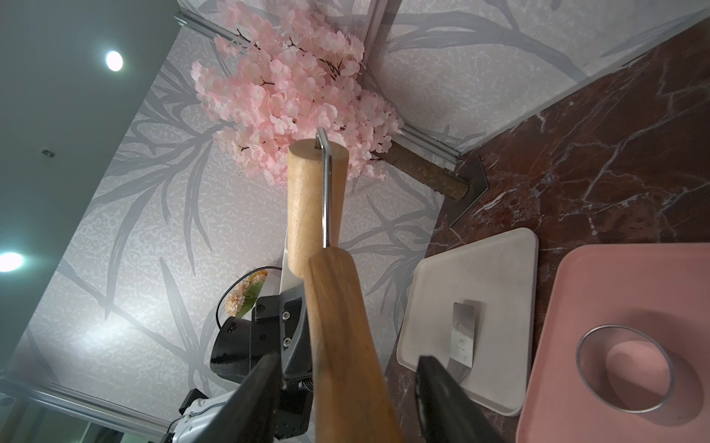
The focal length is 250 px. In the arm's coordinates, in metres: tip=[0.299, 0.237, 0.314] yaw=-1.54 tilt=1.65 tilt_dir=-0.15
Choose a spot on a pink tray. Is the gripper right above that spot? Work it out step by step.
Pink tray: pixel (642, 287)
Where the gripper would land: (348, 364)
Error right in the image ≈ 0.079 m
Error up in the image ≈ 0.161 m
Image right, in the arm's axes = (cos(yaw), sin(yaw)) = (cos(-1.54), sin(-1.54)) = (0.031, -1.000)
Image up, in the arm's axes = (-sin(yaw), cos(yaw)) = (1.000, 0.031)
Move = error right × image right + error up × image up = 0.079 × (0.031, -1.000) + 0.161 × (1.000, 0.031) = (0.163, -0.074) m
Target = tip + move = (0.299, 0.237) + (0.163, -0.074) = (0.462, 0.163) m
Distance to move = √(0.163² + (-0.074)²) = 0.179 m
Lined up (within 0.02 m)? 0.179 ≥ 0.02, so no
